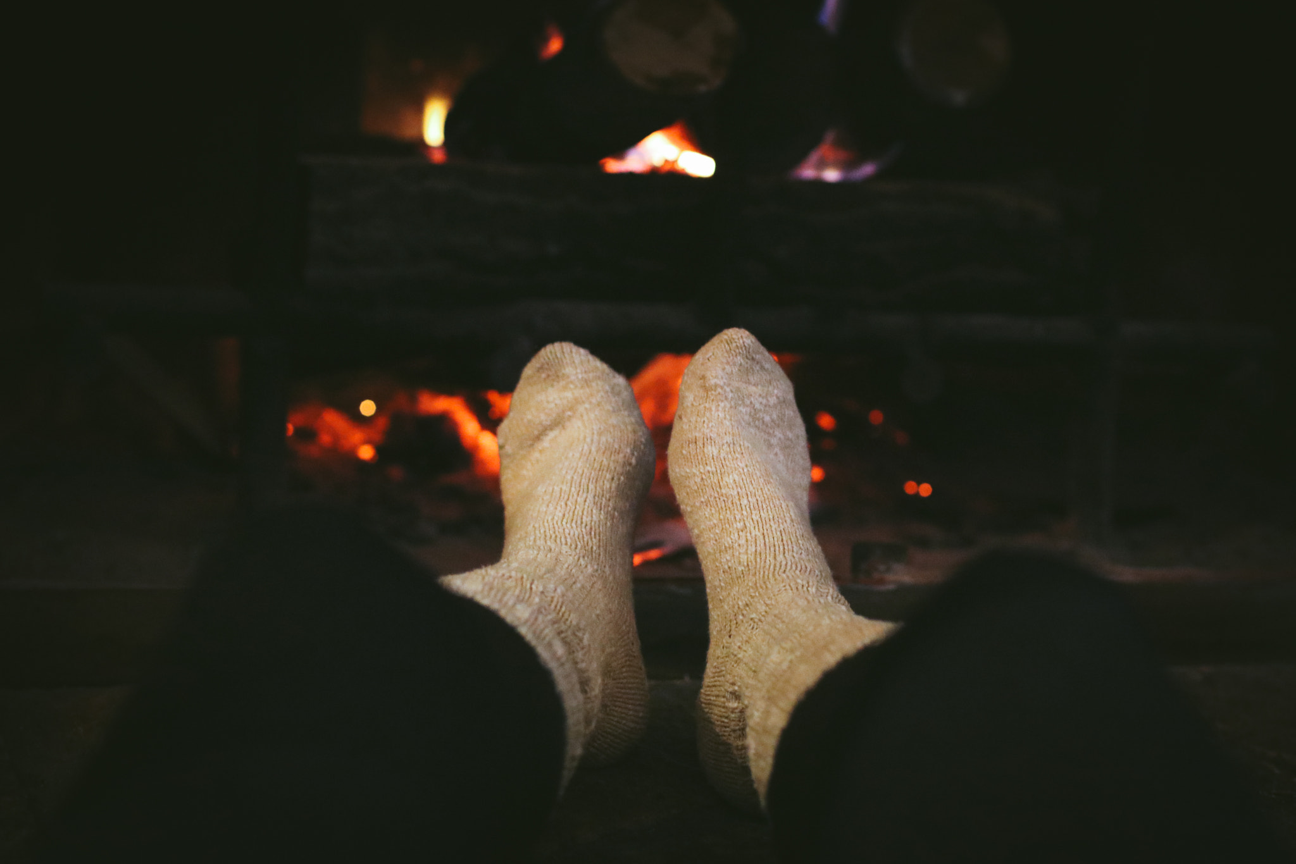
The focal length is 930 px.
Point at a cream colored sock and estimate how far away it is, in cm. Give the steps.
Pixel: (754, 558)
Opposite edges: (735, 329), (762, 803)
Apparent size = sqrt((762 - 735)^2 + (803 - 329)^2) = 475 px
Physical size ≈ 24.0 cm
Depth = focal length * physical size / apparent size = 930 * 24.0 / 475 = 47.0 cm
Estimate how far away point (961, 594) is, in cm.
30.6
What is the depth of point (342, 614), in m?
0.318
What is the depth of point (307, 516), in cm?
32.5
